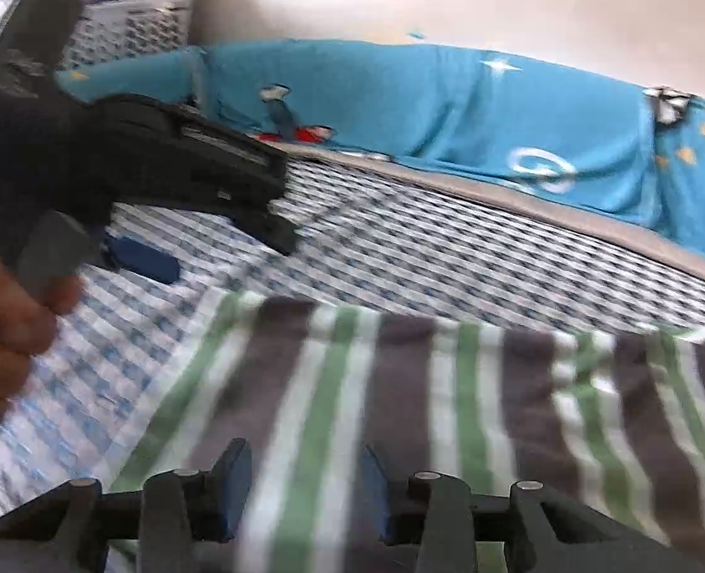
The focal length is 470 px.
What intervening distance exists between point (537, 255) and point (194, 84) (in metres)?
0.623

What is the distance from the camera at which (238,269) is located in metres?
0.370

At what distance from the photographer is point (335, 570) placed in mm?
156

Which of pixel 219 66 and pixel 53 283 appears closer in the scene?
pixel 53 283

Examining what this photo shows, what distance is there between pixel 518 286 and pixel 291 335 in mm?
179

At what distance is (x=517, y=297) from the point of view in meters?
0.338

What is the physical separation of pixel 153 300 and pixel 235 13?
72.5 cm

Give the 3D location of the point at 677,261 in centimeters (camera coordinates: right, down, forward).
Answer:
(32.7, -3.6, 39.7)

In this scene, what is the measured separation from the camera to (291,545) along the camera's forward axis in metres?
0.166

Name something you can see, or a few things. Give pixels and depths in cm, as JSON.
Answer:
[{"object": "striped garment", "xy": [430, 408], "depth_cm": 23.5}]

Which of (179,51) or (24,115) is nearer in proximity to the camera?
(24,115)

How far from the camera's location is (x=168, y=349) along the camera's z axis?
0.277 m

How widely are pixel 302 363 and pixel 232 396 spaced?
45 mm

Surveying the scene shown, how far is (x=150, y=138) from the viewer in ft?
0.522

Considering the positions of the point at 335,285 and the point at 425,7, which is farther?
the point at 425,7

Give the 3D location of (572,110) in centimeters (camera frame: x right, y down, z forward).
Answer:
(25.7, -20.8, 48.4)

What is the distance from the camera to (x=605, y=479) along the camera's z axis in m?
0.184

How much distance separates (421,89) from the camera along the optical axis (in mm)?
580
